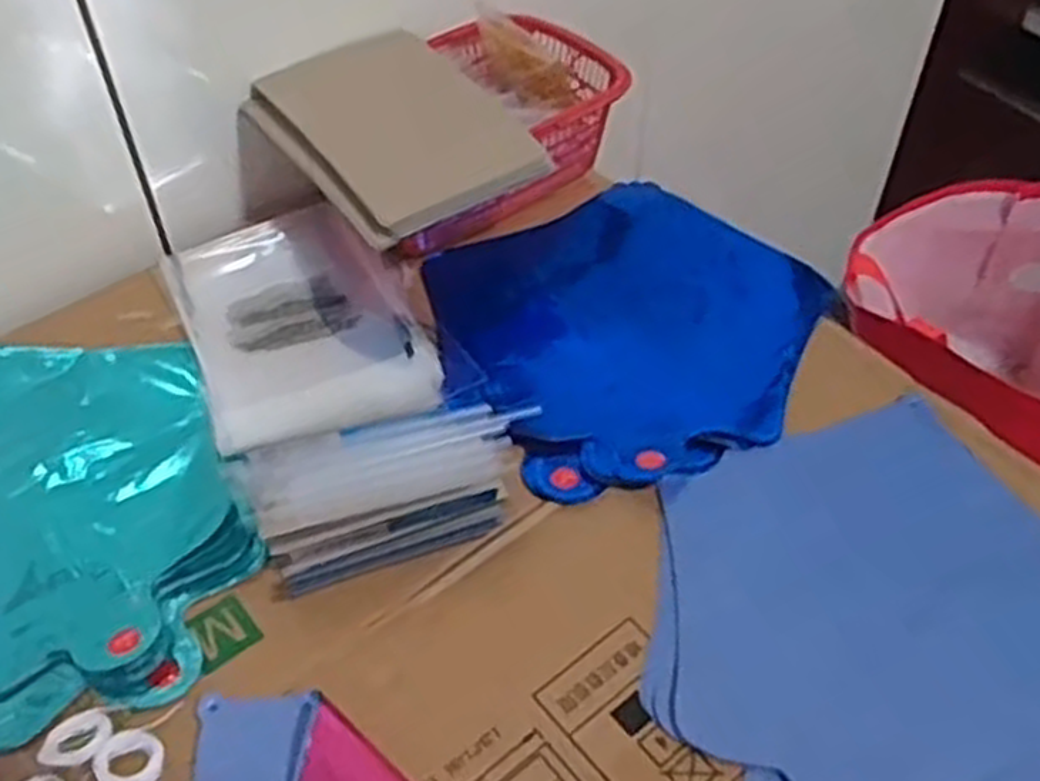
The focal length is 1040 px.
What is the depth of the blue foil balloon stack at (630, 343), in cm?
65.9
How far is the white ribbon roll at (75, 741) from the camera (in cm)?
47.3
